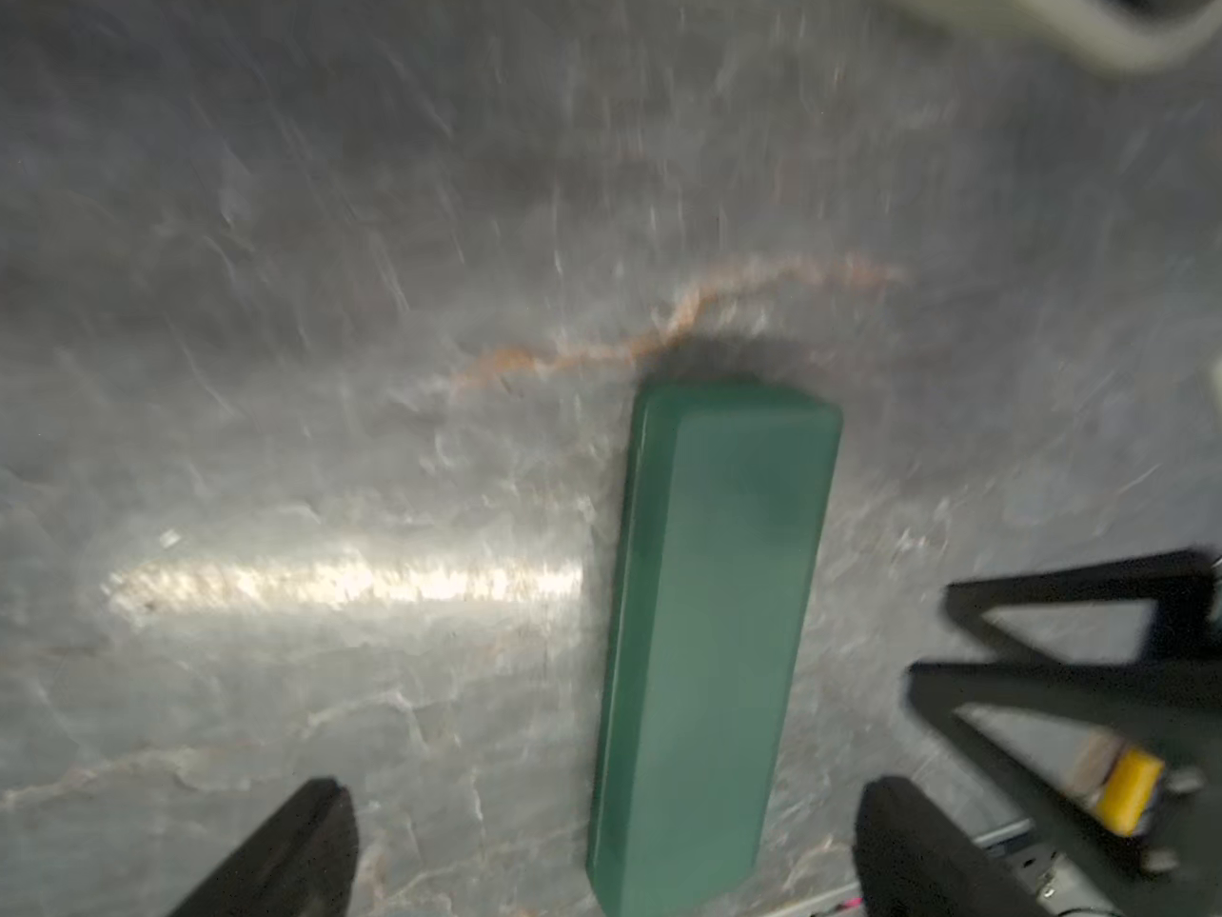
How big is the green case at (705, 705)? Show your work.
Physical size ~ 19.9 cm
Edge pixels: (683, 910), (741, 384)
Apparent size = sqrt((741 - 683)**2 + (910 - 384)**2) = 529 px
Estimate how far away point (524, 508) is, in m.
0.203
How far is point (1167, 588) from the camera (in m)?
0.192
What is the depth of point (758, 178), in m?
0.205
